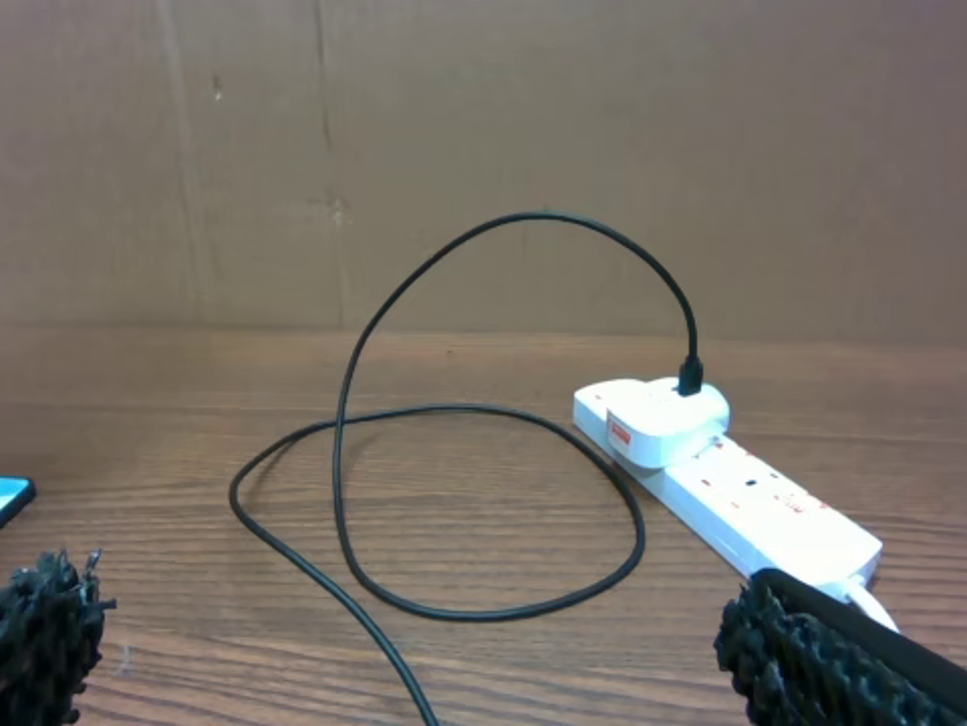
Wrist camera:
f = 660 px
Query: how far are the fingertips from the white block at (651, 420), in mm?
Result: about 313 mm
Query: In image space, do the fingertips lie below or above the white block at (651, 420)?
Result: below
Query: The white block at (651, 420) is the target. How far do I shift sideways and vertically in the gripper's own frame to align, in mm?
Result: right: 129 mm / down: 118 mm
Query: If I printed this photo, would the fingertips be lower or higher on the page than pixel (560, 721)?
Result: higher
